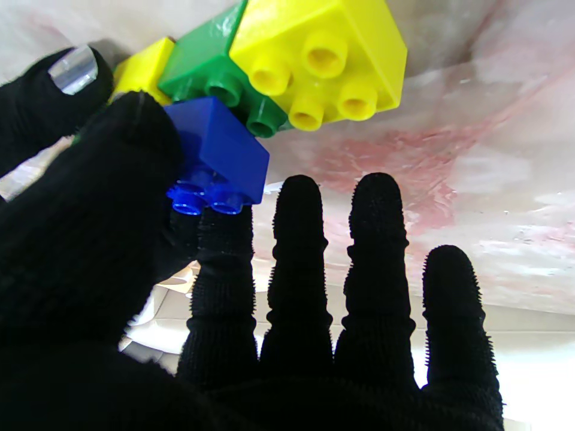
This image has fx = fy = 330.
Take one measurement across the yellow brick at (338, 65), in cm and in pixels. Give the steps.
Real size ≈ 4.2 cm
Endpoints: (238, 65), (405, 65)
Apparent size = 405 - 238 = 167 px
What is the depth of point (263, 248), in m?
0.367
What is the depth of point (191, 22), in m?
0.096
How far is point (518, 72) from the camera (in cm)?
8.9
